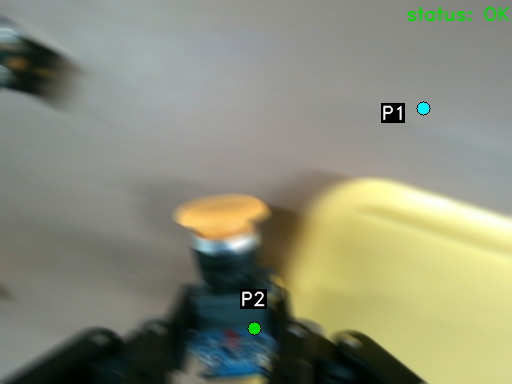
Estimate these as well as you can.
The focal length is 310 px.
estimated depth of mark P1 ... 18.9 centimetres
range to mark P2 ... 13.5 centimetres
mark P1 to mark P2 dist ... 16.2 centimetres
